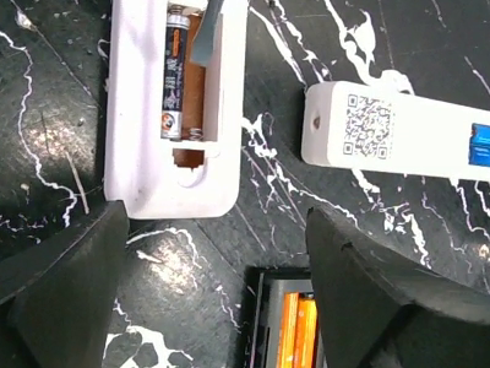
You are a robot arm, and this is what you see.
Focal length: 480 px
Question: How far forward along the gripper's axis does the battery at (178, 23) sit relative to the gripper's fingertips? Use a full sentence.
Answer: Only counting the approach direction, the battery at (178, 23) is forward of the fingertip plane by 5.6 centimetres.

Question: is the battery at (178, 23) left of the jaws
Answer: Yes.

